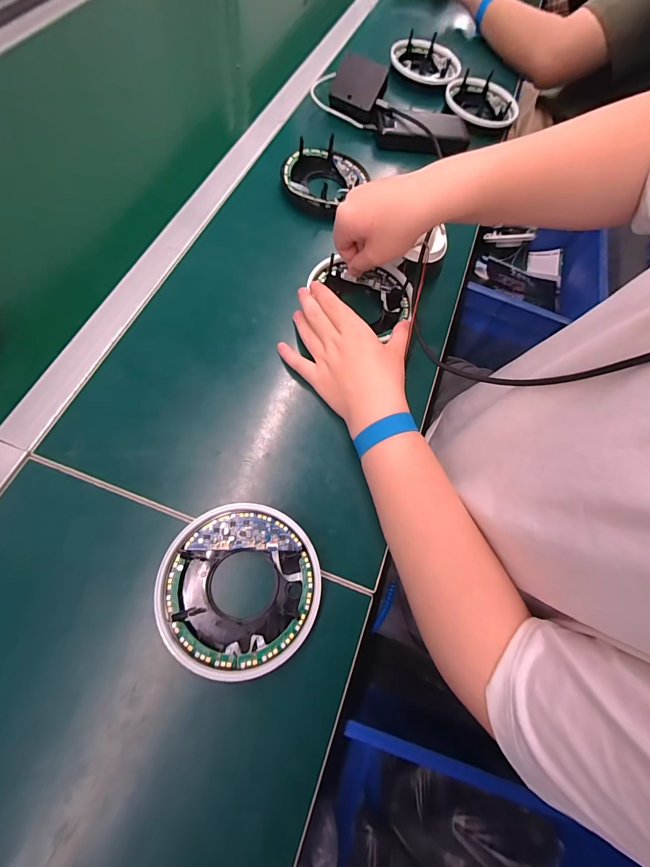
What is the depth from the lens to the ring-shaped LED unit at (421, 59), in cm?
69.1
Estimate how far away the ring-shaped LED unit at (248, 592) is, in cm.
30.7
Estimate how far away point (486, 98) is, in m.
0.644
